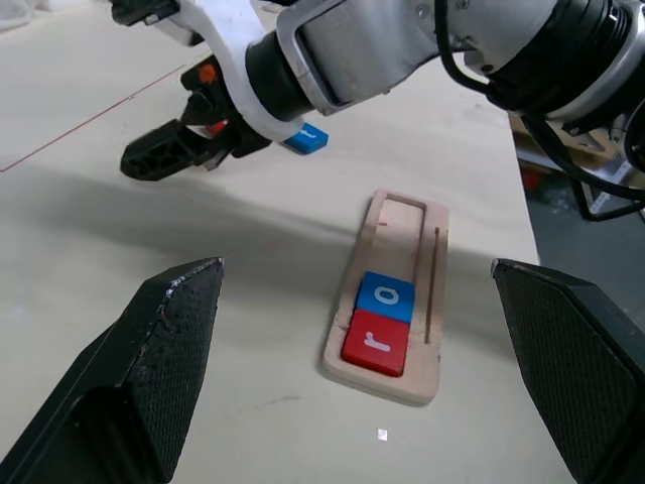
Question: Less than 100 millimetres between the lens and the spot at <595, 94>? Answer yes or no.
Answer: no

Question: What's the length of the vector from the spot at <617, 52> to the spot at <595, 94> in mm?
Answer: 18 millimetres

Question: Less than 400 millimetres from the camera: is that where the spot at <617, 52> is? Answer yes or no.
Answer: yes

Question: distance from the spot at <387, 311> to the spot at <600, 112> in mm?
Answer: 148 millimetres

